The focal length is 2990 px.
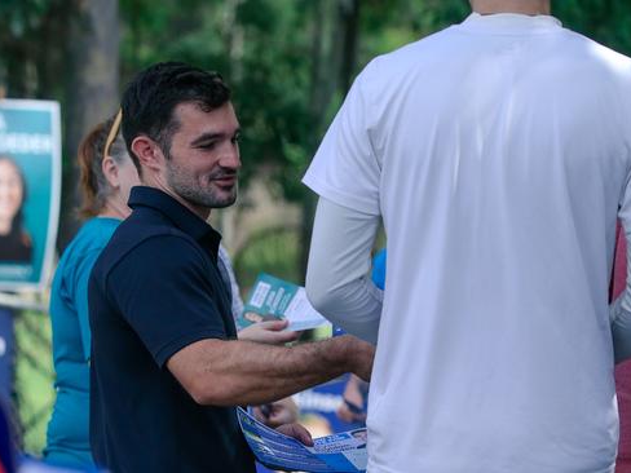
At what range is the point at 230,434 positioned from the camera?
20.6ft

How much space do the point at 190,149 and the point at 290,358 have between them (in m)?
0.98

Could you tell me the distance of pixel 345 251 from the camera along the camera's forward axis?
17.4ft

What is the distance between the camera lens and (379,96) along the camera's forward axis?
517cm

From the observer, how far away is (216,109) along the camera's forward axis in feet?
22.1

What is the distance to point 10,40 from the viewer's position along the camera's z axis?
21388 mm

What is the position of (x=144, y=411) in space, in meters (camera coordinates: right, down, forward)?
(-0.35, 0.36, 6.09)

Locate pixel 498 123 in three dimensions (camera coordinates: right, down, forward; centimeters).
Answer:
(31, -19, 503)

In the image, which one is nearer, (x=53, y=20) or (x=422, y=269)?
(x=422, y=269)

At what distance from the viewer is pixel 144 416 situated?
6092mm

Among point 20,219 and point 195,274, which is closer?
point 195,274

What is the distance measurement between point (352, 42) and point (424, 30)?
1825 mm

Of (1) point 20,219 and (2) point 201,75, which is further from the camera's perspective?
(1) point 20,219

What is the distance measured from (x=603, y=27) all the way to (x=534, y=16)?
42.9ft

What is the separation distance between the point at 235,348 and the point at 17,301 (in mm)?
11931

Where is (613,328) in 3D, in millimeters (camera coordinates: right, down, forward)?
(537, 167, 5380)

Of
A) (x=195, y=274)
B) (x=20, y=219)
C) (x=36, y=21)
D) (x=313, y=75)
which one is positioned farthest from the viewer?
(x=313, y=75)

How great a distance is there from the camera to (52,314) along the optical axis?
27.9ft

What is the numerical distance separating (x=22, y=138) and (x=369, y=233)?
37.1ft

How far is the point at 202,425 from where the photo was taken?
6150mm

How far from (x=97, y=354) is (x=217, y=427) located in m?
0.31

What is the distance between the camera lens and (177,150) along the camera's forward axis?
664 cm

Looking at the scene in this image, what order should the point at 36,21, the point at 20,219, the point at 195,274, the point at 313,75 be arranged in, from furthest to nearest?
the point at 313,75 > the point at 36,21 > the point at 20,219 > the point at 195,274
